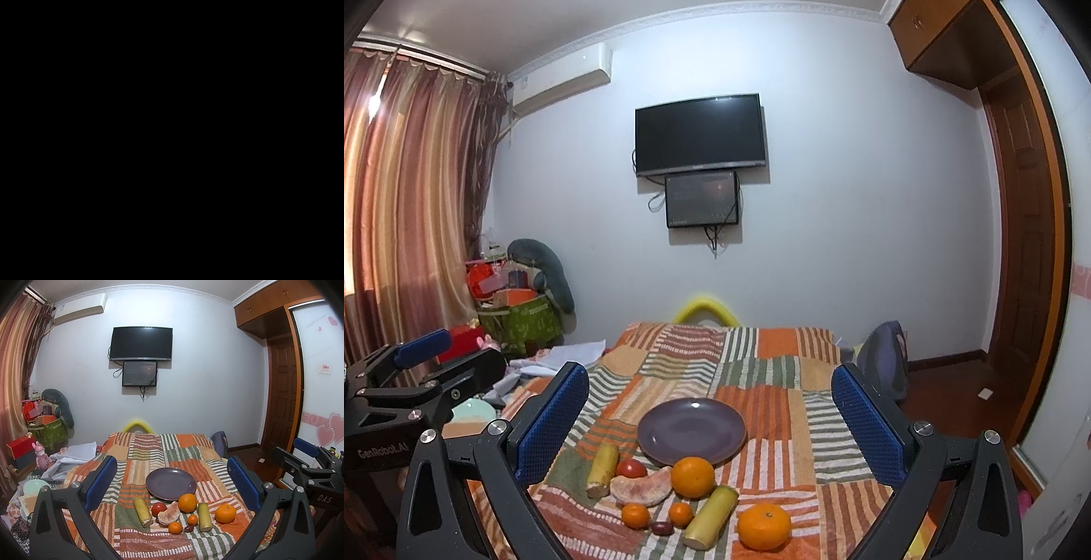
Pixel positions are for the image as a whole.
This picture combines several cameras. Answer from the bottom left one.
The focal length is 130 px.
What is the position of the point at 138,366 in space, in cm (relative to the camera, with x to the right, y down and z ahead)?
(-38.4, -58.8, 135.8)

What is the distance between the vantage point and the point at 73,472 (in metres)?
0.398

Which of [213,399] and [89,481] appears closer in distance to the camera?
[89,481]

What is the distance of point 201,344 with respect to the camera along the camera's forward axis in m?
1.513

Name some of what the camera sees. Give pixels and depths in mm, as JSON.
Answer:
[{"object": "big tangerine", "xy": [225, 513], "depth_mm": 289}, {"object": "pomelo segment", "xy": [168, 514], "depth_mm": 304}, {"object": "empty purple plate", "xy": [171, 483], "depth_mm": 474}, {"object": "patchwork bedspread", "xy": [150, 452], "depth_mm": 716}, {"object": "red tomato", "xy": [159, 509], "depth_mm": 314}, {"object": "TV", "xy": [140, 343], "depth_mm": 1309}]

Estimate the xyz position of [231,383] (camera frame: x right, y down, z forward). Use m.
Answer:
(0.834, -0.508, 1.714)

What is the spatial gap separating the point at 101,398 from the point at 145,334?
93.1 centimetres

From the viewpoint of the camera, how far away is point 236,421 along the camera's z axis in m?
1.878

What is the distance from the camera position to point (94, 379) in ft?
4.408

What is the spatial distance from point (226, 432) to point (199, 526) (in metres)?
1.775

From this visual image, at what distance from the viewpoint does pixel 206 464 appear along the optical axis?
637mm

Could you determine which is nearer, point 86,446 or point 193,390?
point 86,446

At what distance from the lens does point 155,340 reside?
1.334m

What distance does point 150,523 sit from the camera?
0.278m

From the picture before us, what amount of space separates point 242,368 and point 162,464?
1.835 m

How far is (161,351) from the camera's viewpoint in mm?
1381

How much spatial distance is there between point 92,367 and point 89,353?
0.193m

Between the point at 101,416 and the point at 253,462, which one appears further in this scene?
the point at 253,462
